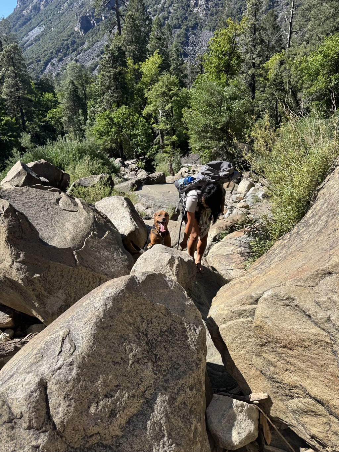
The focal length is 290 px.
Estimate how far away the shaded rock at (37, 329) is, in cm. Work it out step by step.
Edges: (25, 330), (45, 326)
True span ≈ 24.1 cm
Span in the image = √((45 - 25)² + (330 - 326)²) = 20 px
Distance from the camera = focal length · true span / span in the image = 290 · 24.1 / 20 = 349.4 cm
